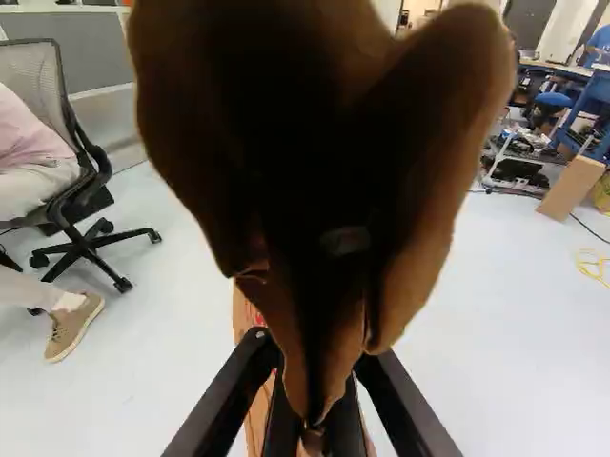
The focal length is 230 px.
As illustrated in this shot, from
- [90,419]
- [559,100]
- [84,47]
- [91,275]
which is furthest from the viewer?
[559,100]

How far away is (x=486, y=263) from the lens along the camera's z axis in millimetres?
1313

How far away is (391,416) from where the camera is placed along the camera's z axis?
97mm

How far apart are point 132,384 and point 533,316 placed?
1.717 meters

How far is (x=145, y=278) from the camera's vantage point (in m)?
1.167

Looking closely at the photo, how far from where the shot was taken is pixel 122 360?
0.873 meters

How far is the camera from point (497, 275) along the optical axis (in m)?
1.244

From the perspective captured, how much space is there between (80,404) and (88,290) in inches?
21.70

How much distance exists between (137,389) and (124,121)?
204.1 cm

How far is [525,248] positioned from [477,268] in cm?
43.1

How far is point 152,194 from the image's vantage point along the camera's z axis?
1.756m

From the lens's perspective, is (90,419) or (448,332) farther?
(448,332)

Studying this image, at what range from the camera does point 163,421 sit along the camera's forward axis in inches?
29.11

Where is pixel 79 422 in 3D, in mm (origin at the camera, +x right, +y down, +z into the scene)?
(-786, 622, 719)

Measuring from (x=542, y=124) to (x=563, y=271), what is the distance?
2.115 metres

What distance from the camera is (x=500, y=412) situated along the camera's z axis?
0.773 meters

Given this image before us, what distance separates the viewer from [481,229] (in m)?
1.542

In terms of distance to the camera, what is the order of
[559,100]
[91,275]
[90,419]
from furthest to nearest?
[559,100] → [91,275] → [90,419]

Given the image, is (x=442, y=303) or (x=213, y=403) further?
(x=442, y=303)

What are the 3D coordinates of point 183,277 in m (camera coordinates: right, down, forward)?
(-0.679, 0.212, 1.179)

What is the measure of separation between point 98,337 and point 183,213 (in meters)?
0.867

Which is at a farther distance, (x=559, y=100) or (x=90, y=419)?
(x=559, y=100)

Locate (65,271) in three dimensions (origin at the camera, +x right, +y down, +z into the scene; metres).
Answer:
(-1.317, 0.187, 1.173)
